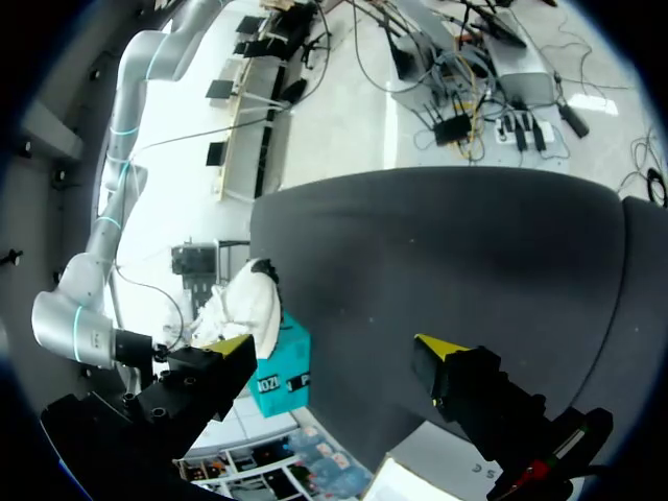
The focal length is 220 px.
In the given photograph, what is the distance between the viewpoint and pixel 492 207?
0.216m

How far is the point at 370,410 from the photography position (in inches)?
15.07

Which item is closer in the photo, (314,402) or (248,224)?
(314,402)

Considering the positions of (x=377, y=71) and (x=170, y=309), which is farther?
(x=170, y=309)

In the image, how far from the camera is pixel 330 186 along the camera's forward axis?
488 mm

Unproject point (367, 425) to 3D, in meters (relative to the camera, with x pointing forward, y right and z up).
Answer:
(0.384, 0.075, -0.379)

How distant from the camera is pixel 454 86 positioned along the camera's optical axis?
69.1cm

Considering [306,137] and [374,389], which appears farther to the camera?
[306,137]

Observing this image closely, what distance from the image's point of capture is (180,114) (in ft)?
6.988

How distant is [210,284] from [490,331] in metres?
3.022

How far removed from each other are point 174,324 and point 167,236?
135.3cm

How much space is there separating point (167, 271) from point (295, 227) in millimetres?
2959

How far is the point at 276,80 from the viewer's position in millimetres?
2884

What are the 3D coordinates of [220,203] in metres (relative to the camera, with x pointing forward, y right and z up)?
(2.800, -1.626, 0.759)

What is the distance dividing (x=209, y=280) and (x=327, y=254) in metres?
2.671

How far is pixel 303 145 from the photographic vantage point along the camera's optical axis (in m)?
2.181

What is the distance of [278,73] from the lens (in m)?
2.854

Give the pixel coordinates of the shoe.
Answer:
(251, 302)
